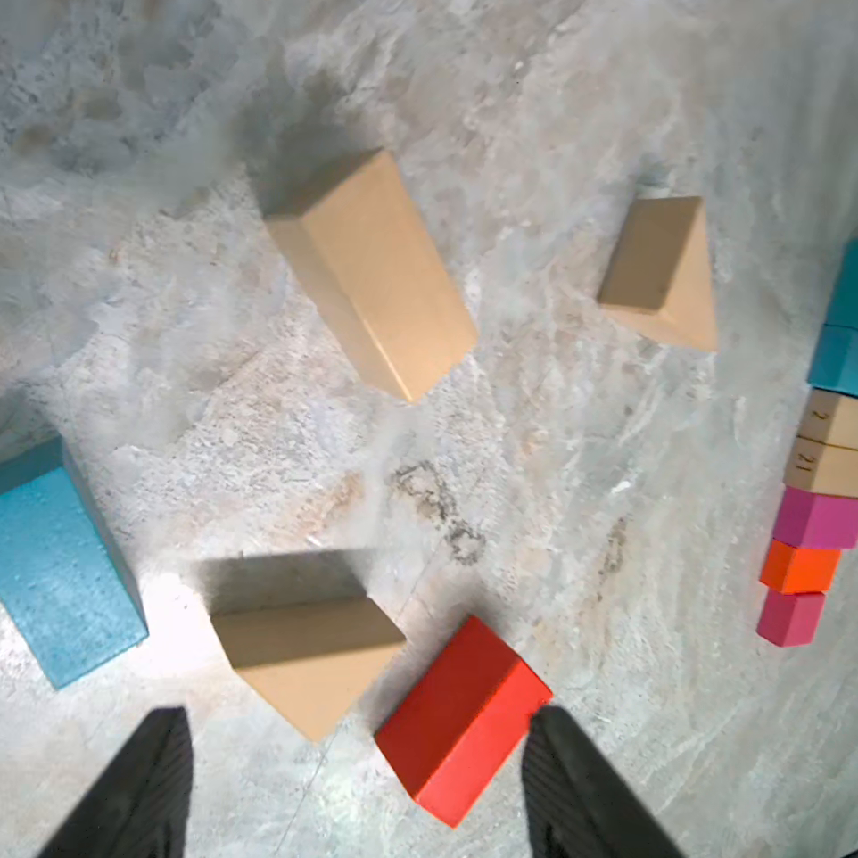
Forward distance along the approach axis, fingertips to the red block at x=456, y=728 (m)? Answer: 0.077
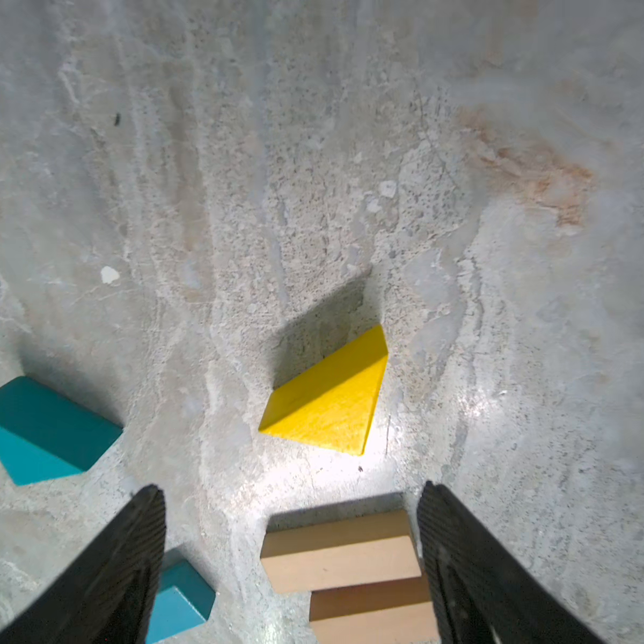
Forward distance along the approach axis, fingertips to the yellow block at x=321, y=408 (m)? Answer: 0.042
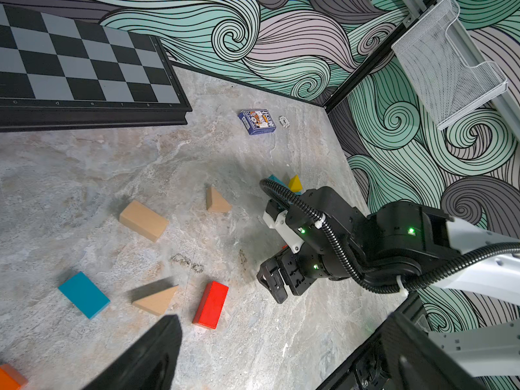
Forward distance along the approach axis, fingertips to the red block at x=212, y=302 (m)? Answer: 0.168
